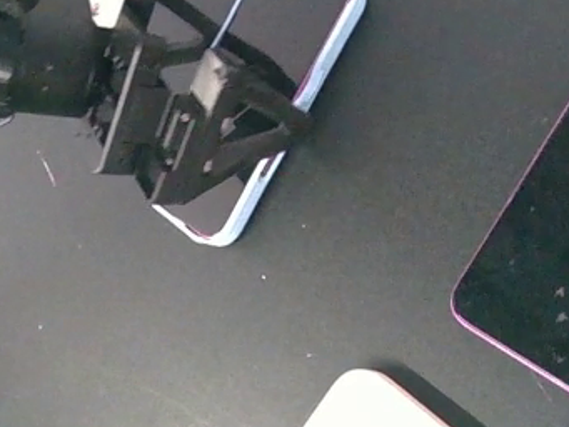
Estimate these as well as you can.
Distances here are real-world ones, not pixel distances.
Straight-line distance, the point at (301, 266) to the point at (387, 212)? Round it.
5 cm.

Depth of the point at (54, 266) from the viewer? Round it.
42 cm.

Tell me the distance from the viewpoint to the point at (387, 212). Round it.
30 cm.

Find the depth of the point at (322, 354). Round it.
30 cm.

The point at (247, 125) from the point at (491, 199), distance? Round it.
11 cm.

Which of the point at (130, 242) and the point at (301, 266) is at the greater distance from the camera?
The point at (130, 242).

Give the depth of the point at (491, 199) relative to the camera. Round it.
28 cm.

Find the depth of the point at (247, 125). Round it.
31 cm.

